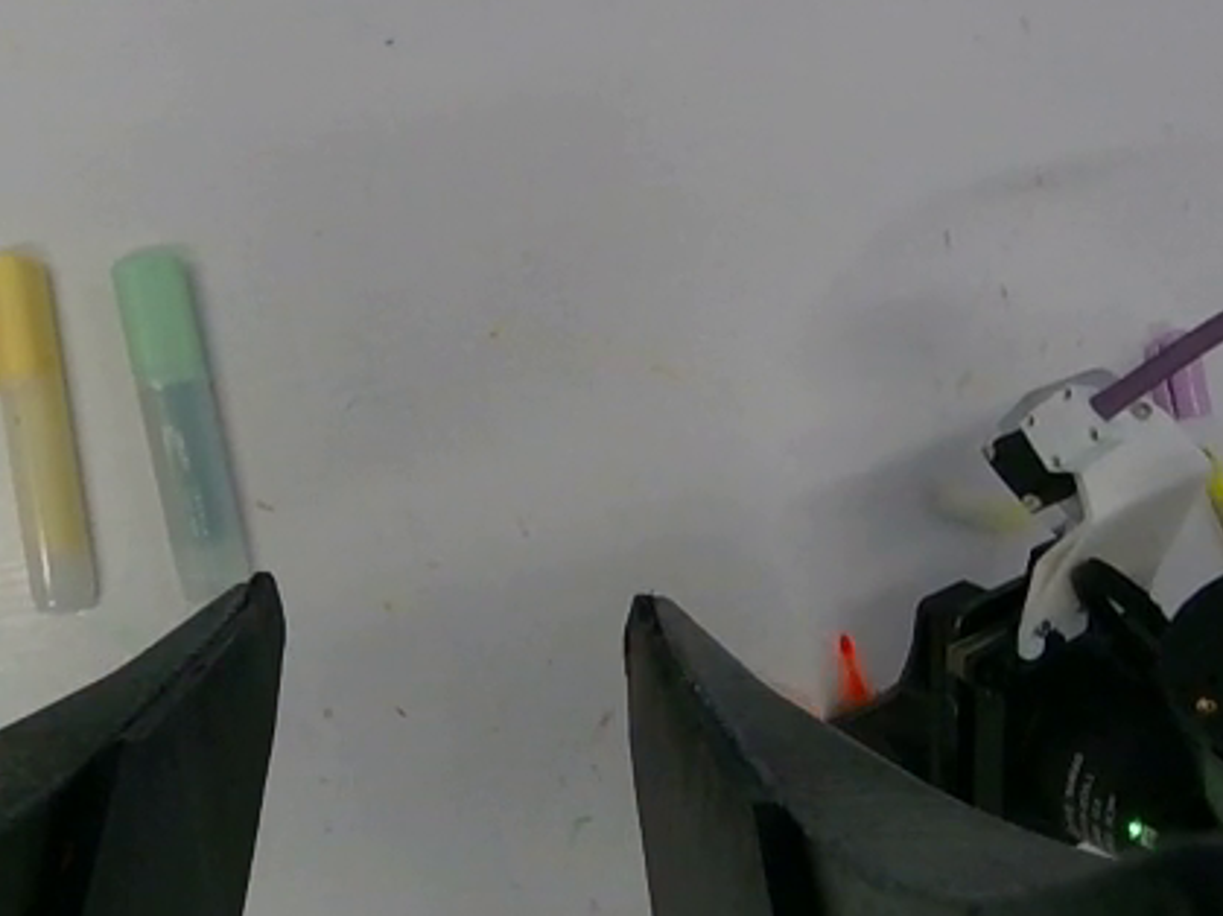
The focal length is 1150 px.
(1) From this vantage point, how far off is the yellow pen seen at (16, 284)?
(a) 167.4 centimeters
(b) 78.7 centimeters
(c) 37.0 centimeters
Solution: c
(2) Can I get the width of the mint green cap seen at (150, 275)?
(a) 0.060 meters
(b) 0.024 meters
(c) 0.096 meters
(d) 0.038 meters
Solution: b
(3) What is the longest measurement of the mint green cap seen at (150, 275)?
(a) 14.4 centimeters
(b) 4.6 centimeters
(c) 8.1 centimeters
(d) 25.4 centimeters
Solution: b
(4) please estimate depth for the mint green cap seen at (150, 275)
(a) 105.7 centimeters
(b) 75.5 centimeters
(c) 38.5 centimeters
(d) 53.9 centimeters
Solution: c
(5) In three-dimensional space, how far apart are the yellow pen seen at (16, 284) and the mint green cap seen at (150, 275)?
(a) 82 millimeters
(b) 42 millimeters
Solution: b
